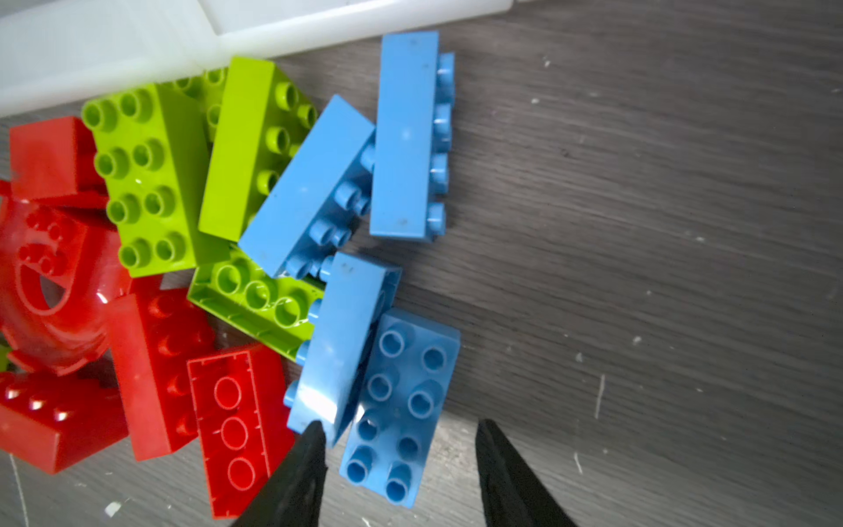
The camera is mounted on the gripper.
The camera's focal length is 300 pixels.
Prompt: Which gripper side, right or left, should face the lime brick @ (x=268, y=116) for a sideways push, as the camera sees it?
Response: left

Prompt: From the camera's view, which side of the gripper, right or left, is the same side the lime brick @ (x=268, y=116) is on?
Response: left

